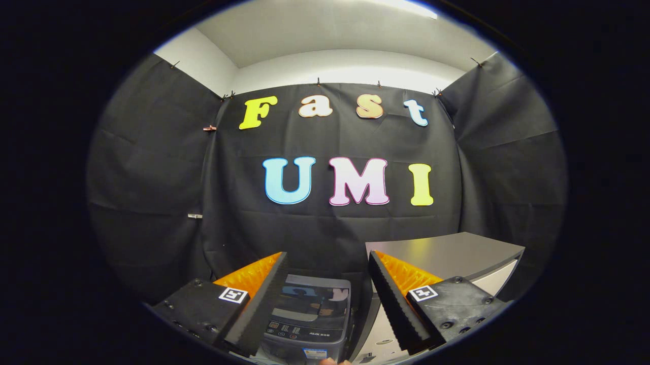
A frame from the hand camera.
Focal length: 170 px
What's the 3D distance the point at x=322, y=306 to the point at x=293, y=76? (in centimeters)
Answer:
about 168.4 centimeters
Camera-to-point at x=389, y=155 range? (in centimeters)
Answer:
about 97.3 centimeters
In this photo, does the point at x=200, y=214 lie less than 60 centimeters from the point the shot was taken from?
Answer:
no
Tell me how far into the scene the point at x=326, y=241 sits, measured from the camera. (in centimeters)
Answer:
about 88.3 centimeters
